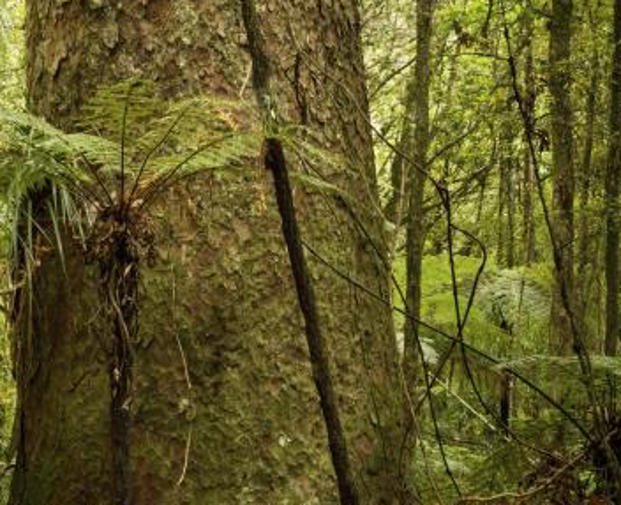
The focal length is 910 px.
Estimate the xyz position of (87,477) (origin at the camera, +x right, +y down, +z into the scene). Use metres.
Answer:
(-0.78, 0.79, 3.15)

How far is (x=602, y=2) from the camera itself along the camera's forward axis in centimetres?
858

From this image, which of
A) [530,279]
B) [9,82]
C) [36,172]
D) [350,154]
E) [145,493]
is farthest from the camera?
[9,82]

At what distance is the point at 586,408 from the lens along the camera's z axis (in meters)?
4.14

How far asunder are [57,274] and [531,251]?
7270 millimetres

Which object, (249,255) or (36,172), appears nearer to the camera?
(36,172)

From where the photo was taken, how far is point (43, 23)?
3.70 meters

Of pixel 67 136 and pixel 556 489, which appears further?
pixel 556 489

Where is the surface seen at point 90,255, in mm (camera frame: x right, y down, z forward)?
(-573, 8, 2384)

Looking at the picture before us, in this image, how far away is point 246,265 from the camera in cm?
333

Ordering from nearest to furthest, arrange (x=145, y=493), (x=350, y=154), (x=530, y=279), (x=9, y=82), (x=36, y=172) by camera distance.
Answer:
1. (x=36, y=172)
2. (x=145, y=493)
3. (x=350, y=154)
4. (x=530, y=279)
5. (x=9, y=82)

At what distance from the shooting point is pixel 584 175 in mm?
7472

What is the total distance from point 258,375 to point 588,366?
50.5 inches

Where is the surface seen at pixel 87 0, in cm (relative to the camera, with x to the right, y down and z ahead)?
(-85, -95, 353)

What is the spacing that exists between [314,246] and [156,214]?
622 millimetres

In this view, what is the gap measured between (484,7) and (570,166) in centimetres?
347

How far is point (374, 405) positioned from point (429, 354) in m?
4.45

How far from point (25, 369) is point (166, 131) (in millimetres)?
1426

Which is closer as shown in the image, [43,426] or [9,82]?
[43,426]

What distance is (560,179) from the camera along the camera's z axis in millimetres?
6000

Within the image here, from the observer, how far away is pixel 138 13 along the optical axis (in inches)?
137

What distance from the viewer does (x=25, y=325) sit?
340 cm

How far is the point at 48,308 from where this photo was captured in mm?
3392
